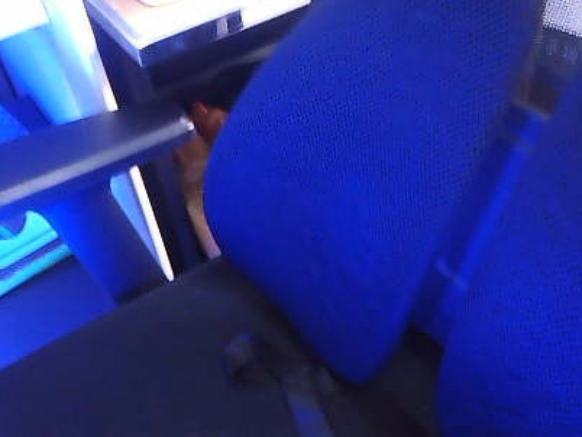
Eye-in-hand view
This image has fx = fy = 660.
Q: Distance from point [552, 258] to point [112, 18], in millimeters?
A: 431 millimeters
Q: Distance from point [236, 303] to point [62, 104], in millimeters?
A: 292 millimeters
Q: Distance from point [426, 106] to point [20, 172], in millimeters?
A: 325 millimeters
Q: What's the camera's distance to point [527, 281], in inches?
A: 14.1 inches
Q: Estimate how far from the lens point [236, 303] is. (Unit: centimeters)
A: 62.9 centimeters
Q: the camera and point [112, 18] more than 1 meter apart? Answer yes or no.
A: No
